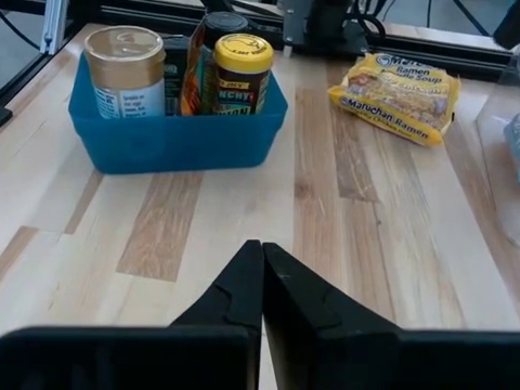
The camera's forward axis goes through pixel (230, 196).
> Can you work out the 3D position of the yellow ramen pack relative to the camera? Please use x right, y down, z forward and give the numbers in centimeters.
(19.1, -11.8, 39.5)
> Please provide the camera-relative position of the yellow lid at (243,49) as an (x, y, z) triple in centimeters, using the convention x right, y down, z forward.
(1.0, -11.8, 28.2)
